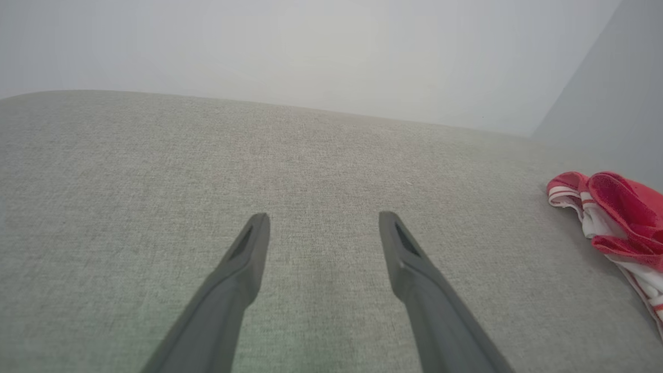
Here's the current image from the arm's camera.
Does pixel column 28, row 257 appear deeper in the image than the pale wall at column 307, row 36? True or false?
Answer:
false
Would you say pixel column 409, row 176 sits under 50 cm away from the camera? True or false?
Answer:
true
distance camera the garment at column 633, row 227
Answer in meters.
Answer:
0.197 m
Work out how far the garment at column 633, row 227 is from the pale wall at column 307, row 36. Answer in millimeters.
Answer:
493 mm
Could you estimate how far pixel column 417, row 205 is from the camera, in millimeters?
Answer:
227 mm
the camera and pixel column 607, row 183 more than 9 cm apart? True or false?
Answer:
true
